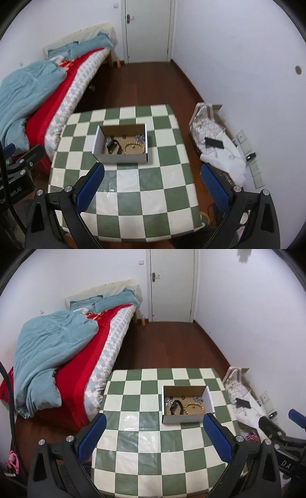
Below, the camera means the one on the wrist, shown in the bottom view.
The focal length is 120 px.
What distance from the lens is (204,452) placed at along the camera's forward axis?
1.061 feet

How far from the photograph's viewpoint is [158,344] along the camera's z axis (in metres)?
1.61

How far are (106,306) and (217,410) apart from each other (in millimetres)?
1970

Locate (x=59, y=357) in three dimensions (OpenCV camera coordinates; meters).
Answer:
(-0.553, -0.126, 0.506)

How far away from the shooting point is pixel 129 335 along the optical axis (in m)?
1.85

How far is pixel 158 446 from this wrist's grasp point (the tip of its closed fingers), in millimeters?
295

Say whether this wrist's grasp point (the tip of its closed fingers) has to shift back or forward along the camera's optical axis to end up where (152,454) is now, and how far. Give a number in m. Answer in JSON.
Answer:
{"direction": "forward", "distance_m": 0.202}

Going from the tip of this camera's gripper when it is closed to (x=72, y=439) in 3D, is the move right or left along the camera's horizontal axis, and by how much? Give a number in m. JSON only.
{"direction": "left", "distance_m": 0.062}

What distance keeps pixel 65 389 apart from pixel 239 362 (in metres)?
1.47

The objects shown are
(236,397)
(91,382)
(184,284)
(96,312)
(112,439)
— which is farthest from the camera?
(184,284)

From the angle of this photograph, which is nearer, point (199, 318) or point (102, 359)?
point (102, 359)

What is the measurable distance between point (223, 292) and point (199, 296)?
0.85 m

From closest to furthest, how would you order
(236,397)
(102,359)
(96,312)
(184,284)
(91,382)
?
(91,382)
(102,359)
(236,397)
(96,312)
(184,284)

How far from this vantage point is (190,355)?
1445 mm

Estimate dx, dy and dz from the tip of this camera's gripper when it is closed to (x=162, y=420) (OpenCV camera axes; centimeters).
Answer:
(3.0, 10.8, 26.2)

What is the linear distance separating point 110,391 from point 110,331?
635 millimetres

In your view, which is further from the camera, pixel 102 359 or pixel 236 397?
pixel 236 397

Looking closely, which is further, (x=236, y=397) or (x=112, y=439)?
(x=236, y=397)

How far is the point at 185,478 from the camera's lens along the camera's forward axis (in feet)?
0.88

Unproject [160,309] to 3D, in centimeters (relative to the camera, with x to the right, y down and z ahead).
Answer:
(12.8, -139.2, 205.9)

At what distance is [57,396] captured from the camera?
40.0 centimetres

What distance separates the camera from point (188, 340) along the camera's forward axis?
5.583 feet

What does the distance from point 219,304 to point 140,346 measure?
1283mm

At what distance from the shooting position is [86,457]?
0.207 ft

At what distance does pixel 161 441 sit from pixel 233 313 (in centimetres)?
141.3

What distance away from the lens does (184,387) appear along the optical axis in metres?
0.44

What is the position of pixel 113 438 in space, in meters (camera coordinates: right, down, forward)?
(-0.147, 0.216, 0.367)
